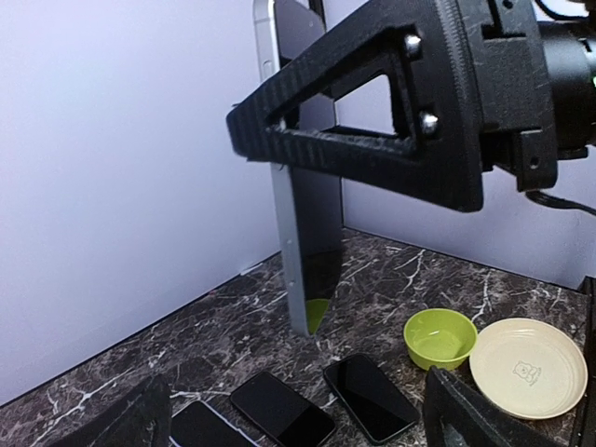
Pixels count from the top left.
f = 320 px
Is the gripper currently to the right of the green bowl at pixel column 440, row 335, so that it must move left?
no

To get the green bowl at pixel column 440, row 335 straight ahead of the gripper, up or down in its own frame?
down

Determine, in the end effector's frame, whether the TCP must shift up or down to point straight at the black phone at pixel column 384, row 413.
down

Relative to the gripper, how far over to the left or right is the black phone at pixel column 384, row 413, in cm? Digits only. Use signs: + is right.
11.7

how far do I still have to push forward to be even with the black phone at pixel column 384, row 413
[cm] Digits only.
16.1

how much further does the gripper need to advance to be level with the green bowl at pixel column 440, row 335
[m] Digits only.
0.278

